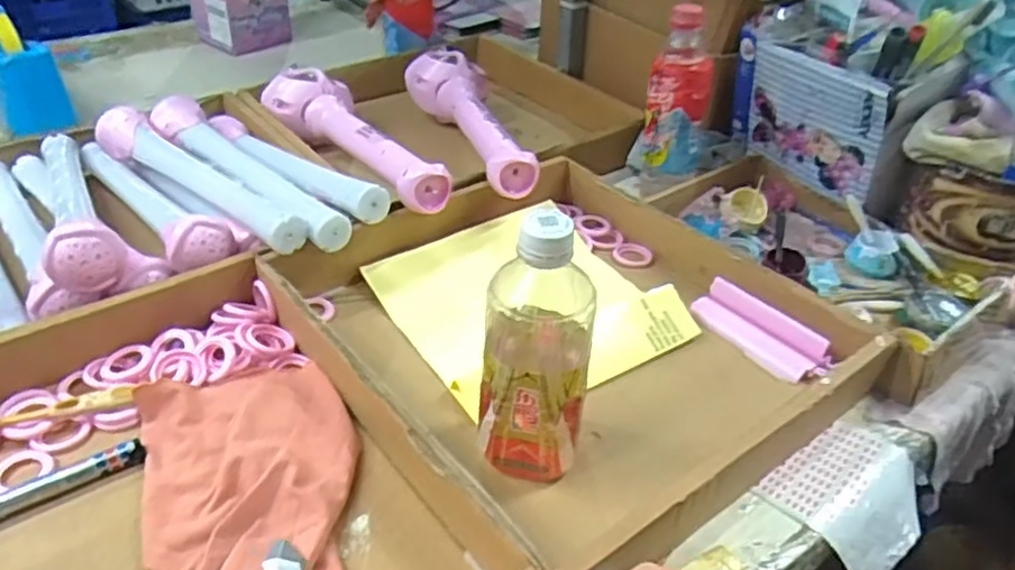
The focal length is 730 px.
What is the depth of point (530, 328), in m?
0.423
